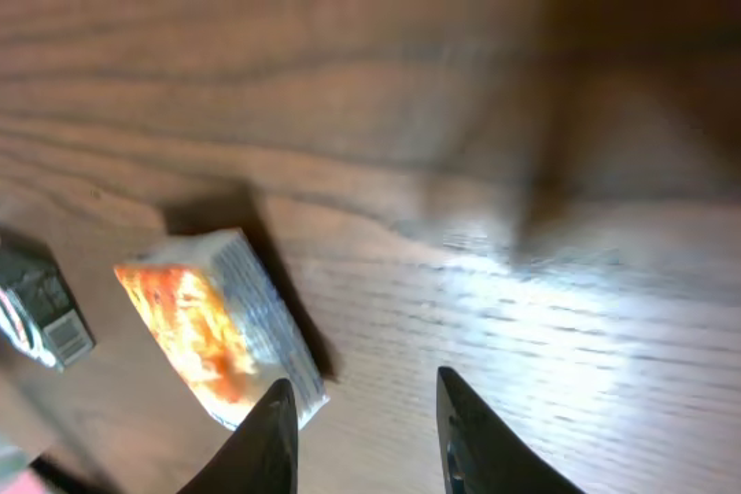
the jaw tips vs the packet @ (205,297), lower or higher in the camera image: lower
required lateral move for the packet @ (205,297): left
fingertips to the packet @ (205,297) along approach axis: 4.6 centimetres
